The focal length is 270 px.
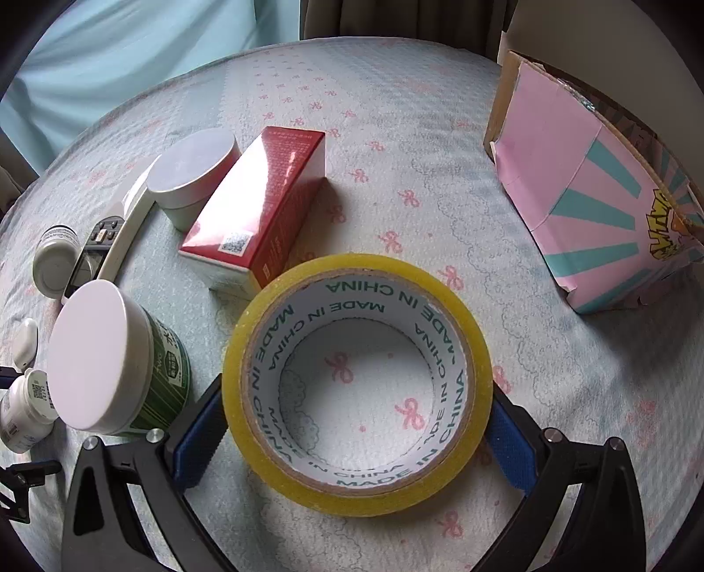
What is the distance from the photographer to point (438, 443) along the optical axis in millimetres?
82

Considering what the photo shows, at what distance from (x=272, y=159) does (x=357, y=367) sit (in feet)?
0.390

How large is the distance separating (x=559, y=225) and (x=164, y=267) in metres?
0.254

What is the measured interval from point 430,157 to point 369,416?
0.606ft

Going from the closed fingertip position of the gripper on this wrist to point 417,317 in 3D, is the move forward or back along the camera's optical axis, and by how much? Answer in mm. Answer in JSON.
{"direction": "back", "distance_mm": 19}

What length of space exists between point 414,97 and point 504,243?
20.8cm

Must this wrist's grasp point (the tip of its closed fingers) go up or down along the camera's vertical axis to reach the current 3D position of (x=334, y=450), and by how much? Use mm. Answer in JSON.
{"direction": "down", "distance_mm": 28}

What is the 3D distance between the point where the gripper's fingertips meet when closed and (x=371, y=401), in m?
0.017

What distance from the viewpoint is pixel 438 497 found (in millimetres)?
92

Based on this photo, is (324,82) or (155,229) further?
(324,82)

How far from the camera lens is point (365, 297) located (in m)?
0.113

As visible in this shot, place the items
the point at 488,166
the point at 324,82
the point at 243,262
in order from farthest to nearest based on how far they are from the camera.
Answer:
the point at 324,82, the point at 488,166, the point at 243,262

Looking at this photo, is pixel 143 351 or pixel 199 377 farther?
pixel 199 377

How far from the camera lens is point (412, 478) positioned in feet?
0.228

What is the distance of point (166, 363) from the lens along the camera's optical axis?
0.100m

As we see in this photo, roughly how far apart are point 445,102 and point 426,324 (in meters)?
0.273

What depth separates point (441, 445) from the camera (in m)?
0.078

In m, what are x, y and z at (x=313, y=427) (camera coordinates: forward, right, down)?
(0.110, -0.017, 0.056)

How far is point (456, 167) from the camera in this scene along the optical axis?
0.586 feet

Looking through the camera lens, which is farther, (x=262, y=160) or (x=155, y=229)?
(x=155, y=229)

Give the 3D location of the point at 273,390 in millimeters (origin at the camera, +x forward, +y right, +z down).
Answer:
(108, -33, 38)

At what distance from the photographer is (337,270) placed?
10.1 cm

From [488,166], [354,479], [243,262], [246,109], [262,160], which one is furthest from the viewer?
[246,109]

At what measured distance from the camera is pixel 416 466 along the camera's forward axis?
0.076 meters

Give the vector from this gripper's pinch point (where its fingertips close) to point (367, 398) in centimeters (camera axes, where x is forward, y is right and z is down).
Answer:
(-1.3, 0.6, 0.7)

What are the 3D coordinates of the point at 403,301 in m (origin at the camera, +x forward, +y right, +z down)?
(0.108, 0.021, 0.000)

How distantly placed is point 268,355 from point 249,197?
0.251 ft
